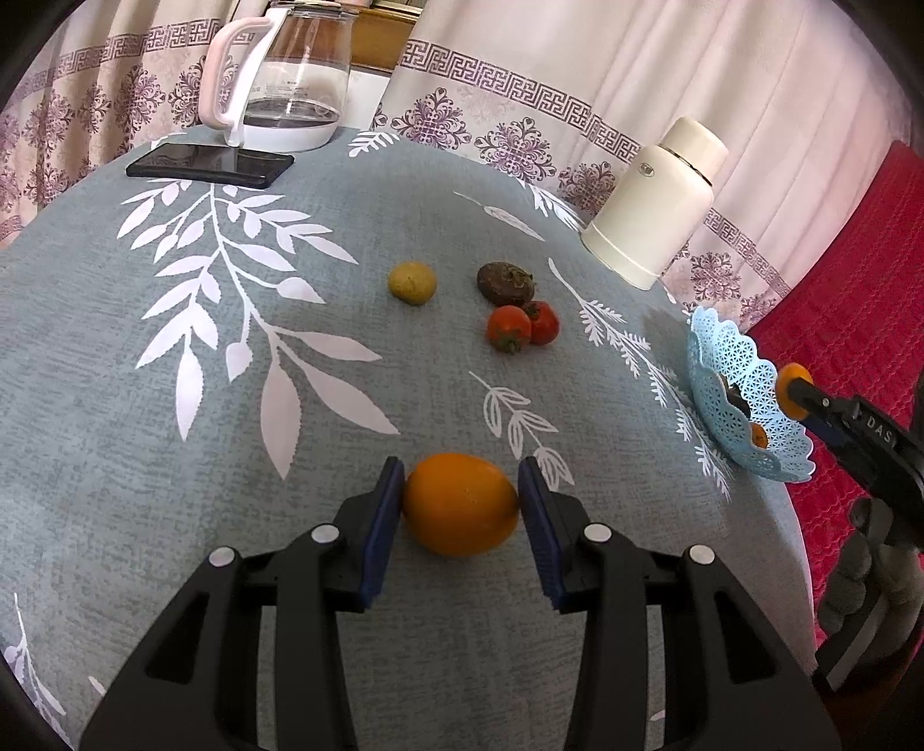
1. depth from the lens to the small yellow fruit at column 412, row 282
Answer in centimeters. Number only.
19.7
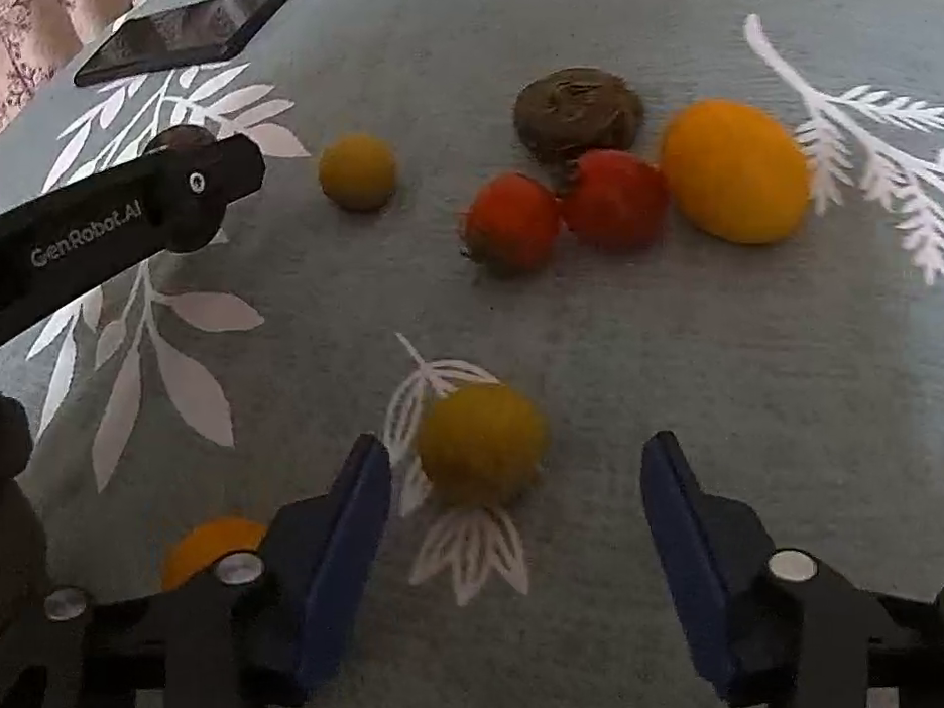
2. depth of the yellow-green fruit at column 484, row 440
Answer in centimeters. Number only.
12.5
